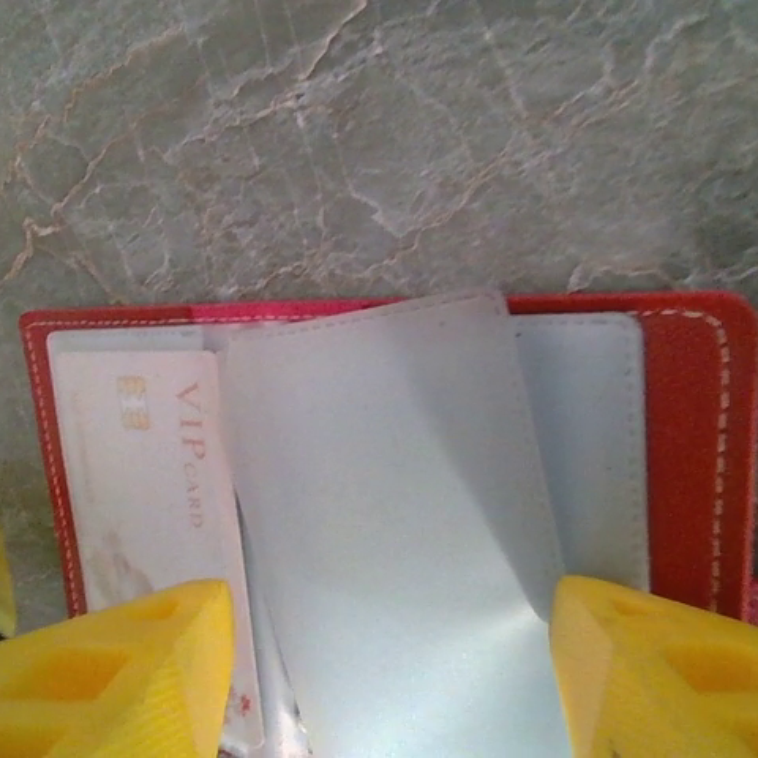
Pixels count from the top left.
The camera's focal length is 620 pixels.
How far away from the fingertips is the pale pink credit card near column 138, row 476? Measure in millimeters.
Roughly 77mm
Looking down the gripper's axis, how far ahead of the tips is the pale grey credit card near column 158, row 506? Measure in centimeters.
Roughly 4cm
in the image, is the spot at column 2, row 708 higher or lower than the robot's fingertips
Lower
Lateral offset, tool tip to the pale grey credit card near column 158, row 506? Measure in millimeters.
Left by 53mm
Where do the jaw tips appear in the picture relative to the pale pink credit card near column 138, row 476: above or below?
Below
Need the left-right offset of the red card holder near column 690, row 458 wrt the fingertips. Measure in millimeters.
Right by 42mm
